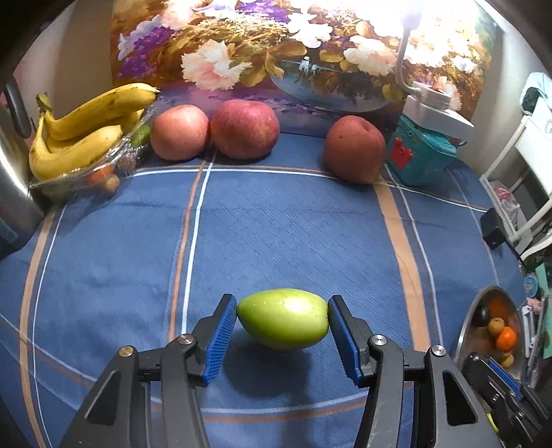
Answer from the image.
> Hey, how wide's the green fruit at (284, 319) in centimetres? Just the number.
5
> Find the depth of the teal box at (418, 153). (in centimetres) Just the number.
21
